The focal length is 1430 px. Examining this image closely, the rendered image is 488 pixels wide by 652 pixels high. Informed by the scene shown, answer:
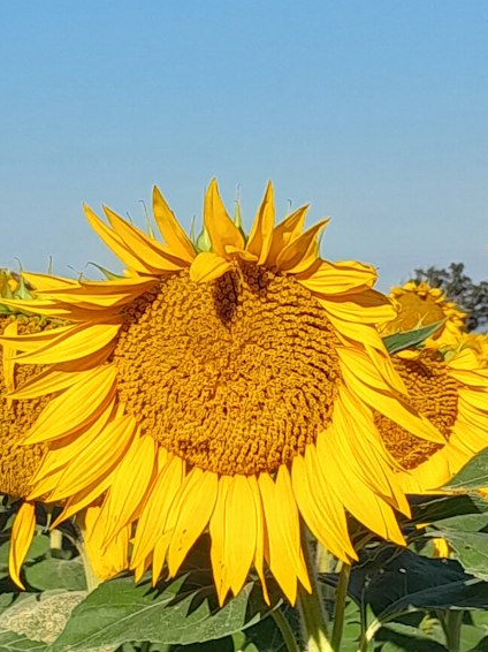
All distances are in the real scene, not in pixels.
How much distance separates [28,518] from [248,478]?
2.69 feet

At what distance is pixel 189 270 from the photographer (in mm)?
2170

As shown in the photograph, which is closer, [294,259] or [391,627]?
[294,259]

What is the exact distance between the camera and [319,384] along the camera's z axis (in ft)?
7.45

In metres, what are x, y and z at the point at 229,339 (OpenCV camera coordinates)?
(-0.02, 0.02, 2.19)

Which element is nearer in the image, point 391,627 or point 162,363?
point 162,363

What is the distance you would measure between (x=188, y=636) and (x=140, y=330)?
1.56ft

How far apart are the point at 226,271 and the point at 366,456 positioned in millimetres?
383

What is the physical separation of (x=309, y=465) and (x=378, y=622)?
1.19 feet

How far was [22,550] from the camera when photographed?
303cm

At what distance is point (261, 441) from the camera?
2.29m

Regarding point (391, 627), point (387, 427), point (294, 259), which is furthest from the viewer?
point (391, 627)

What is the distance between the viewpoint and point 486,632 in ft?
15.6

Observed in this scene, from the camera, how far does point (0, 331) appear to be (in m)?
2.79

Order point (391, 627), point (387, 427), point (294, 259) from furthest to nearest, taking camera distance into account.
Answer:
1. point (391, 627)
2. point (387, 427)
3. point (294, 259)

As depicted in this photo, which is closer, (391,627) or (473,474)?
(473,474)

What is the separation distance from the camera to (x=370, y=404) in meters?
2.26

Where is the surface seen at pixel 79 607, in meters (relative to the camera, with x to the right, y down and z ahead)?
(-0.26, 0.45, 2.32)

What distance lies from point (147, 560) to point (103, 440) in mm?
210

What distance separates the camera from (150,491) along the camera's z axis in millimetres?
2405

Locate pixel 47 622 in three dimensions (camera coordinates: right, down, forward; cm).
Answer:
(-36, 54, 266)

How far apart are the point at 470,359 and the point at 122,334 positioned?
4.59 ft

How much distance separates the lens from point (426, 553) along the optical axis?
4301 mm
